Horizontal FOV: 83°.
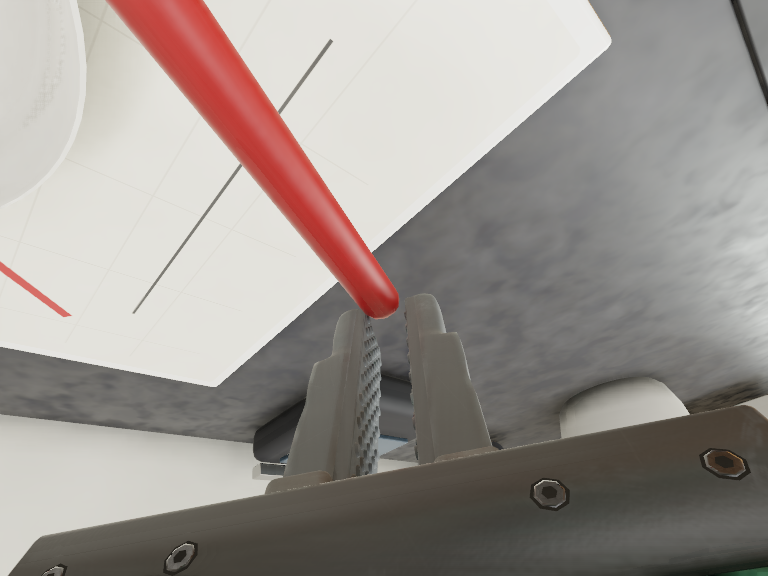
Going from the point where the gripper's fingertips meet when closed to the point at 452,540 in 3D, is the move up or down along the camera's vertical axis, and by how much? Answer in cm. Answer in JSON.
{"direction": "down", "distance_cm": 1.7}

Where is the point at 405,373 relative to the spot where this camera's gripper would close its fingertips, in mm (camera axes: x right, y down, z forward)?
(27, 107, 453)

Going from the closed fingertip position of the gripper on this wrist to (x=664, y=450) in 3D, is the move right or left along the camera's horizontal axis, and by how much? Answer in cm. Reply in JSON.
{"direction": "right", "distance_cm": 3.3}

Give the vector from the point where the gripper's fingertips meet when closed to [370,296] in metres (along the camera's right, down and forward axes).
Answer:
(-0.007, -0.011, -0.023)

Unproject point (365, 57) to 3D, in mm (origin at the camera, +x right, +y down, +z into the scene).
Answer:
(-10, -129, 241)

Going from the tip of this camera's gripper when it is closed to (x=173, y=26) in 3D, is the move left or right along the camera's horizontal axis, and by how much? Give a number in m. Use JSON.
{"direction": "left", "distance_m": 0.036}

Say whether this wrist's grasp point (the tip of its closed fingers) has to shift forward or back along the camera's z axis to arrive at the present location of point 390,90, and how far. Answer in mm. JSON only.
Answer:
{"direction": "forward", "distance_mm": 106}

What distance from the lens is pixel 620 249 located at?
0.442 metres

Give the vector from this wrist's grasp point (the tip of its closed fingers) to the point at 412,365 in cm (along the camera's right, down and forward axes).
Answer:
(0.4, 0.6, -4.2)

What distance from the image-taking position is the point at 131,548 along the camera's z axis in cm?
6.3

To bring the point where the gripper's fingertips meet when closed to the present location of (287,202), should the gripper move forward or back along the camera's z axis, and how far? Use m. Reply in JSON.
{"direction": "back", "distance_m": 0.054}

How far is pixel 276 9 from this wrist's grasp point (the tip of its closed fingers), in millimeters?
176

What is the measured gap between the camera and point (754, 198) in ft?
1.334

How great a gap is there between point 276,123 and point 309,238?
30 mm

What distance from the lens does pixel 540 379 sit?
2.270 feet

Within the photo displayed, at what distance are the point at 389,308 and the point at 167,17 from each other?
0.091 metres

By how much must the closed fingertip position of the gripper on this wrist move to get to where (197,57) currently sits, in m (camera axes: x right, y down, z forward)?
(-0.034, -0.052, -0.080)

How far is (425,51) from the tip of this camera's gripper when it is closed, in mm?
174

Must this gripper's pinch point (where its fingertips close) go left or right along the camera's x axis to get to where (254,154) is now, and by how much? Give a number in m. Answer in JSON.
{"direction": "left", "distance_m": 0.029}
